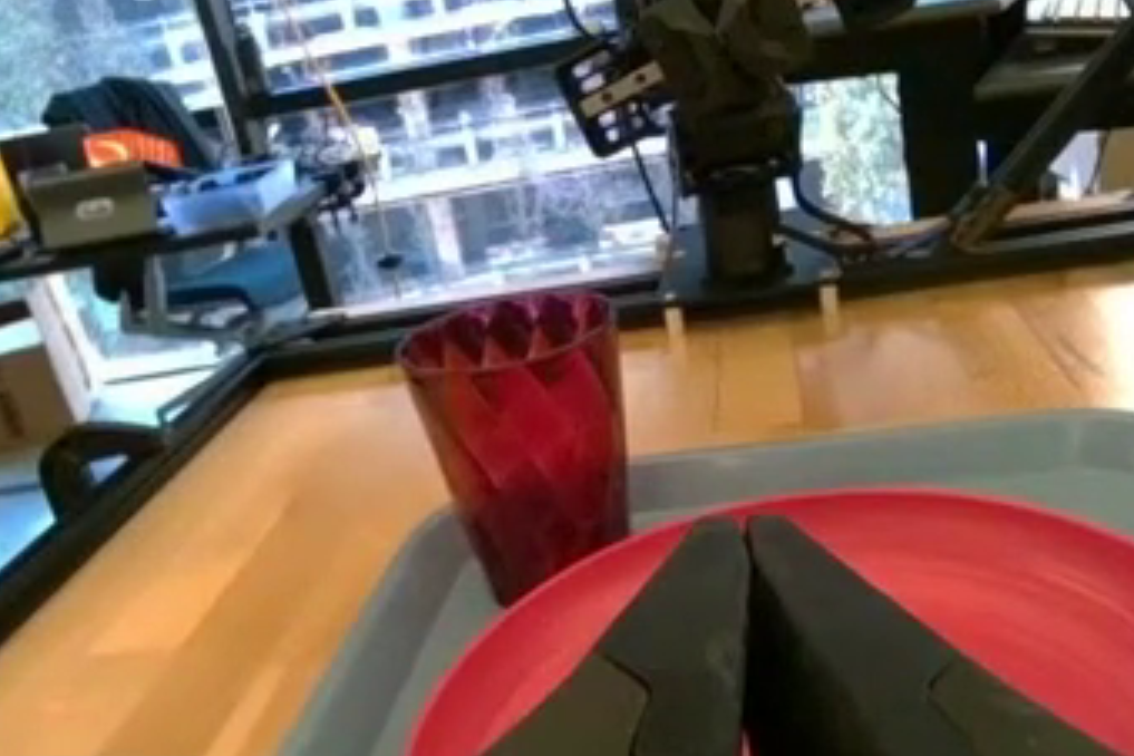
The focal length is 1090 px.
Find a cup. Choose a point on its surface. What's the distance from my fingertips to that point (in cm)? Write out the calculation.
Where the fingertips would meet: at (735, 570), depth ≈ 11.0 cm
Cup: at (510, 366), depth ≈ 41.7 cm
Forward = object depth - fingertip depth = 41.7 - 11.0 = 30.7 cm
Right of the fingertips ≈ -5.8 cm
Down from the fingertips ≈ -2.5 cm
Straight-line distance = √(forward² + right² + down²) = √(30.7² + (-5.8)² + (-2.5)²) = 31.3 cm
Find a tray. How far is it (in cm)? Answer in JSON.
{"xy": [1128, 469], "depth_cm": 46.9}
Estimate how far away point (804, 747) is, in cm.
8.0
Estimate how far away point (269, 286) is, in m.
2.931
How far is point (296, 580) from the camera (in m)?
0.525
